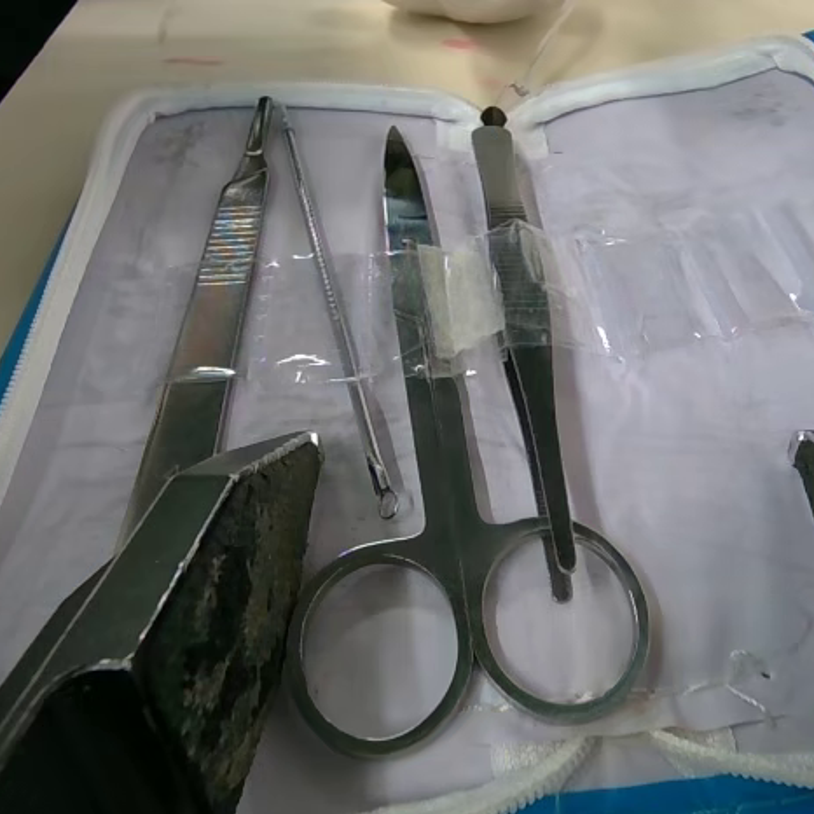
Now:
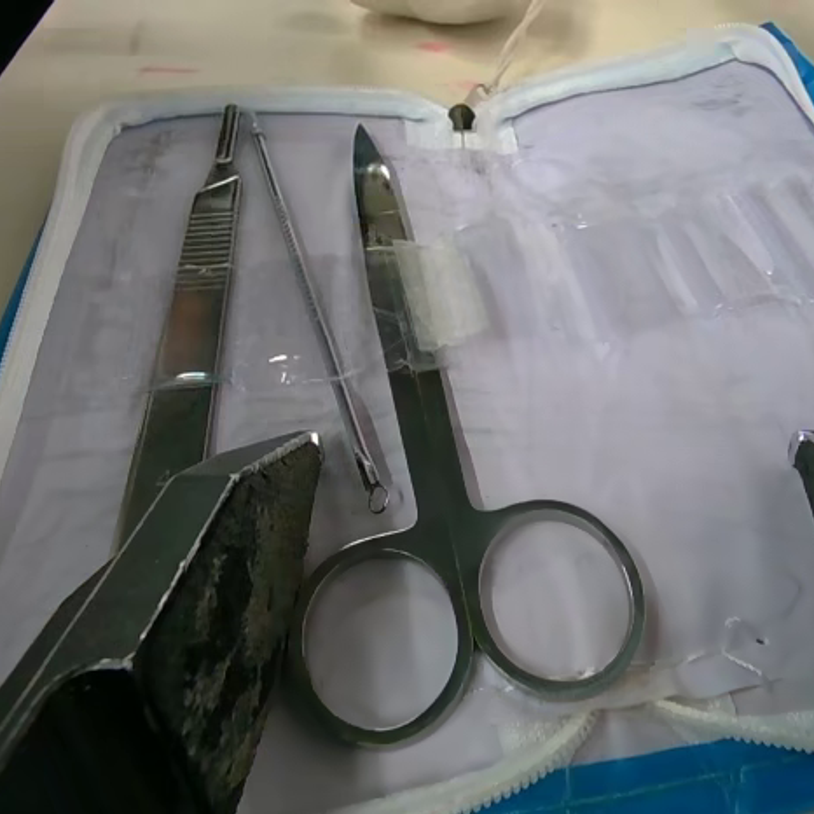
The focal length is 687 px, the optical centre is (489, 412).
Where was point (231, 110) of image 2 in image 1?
[265, 103]
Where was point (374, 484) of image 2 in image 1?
[385, 489]
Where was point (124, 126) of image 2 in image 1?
[158, 115]
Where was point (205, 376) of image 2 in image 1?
[221, 371]
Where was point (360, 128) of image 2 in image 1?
[393, 127]
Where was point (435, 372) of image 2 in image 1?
[451, 380]
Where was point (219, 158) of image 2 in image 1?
[249, 150]
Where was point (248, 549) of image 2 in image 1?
on the gripper
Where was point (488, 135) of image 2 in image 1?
[519, 139]
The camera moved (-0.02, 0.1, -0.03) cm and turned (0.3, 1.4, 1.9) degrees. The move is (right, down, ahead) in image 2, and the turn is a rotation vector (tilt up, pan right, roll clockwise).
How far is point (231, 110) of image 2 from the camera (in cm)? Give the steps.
In image 1: (265, 103)
Lens distortion: small
With the camera's turn undone = (265, 103) rotated by (-0.3, -1.4, -1.9) degrees = (237, 113)
Parallax in x = 237 - 231 = 6 px, too small to triangulate
Estimated depth ~ 15.8 cm
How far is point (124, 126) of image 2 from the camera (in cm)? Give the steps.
In image 1: (158, 115)
Lens distortion: small
With the camera's turn undone = (158, 115) rotated by (-0.3, -1.4, -1.9) degrees = (128, 127)
Parallax in x = 128 - 124 = 4 px, too small to triangulate
Estimated depth ~ 15.7 cm
